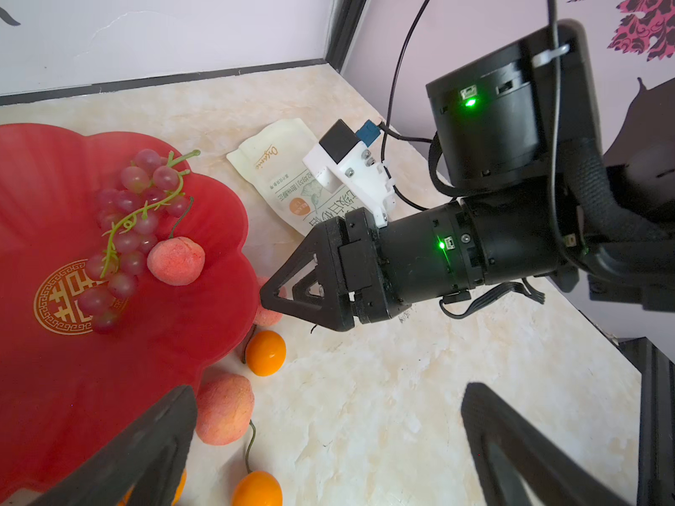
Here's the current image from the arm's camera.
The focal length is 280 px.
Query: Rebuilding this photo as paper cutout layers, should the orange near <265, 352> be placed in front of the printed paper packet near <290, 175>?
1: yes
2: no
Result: 1
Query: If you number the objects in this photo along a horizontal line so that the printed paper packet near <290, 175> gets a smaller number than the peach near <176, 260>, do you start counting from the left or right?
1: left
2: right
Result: 2
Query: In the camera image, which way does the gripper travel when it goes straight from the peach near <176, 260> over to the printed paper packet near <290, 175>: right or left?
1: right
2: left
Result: 1
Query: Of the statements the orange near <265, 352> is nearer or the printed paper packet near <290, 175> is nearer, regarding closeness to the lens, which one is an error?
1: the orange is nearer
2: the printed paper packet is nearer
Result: 2
